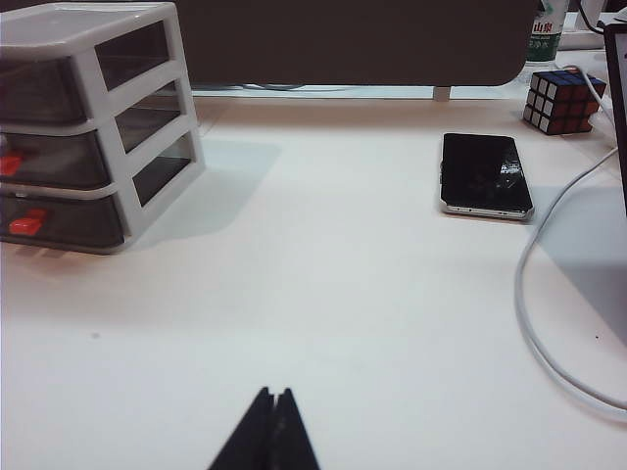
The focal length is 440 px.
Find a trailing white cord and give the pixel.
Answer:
(526, 320)

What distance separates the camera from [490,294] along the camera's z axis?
313mm

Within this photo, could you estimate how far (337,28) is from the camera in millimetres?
593

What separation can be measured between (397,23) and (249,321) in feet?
1.49

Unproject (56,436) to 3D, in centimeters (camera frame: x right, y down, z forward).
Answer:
(-13.7, 10.6, 23.3)

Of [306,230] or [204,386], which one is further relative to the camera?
[306,230]

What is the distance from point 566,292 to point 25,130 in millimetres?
389

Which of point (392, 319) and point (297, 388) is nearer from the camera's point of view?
point (297, 388)

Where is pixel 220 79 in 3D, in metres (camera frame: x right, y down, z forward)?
(-0.146, -0.229, 0.664)

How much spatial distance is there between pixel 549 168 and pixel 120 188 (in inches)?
15.97

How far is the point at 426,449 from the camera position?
0.22 m

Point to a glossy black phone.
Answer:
(485, 174)

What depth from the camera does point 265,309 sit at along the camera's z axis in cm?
30.5

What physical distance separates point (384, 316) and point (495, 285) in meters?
0.09

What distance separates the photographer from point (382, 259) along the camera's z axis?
0.35 metres

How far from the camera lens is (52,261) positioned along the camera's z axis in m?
0.35

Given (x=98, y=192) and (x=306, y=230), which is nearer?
(x=98, y=192)

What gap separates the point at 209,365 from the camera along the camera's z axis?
0.27 m

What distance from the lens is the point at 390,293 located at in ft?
1.04
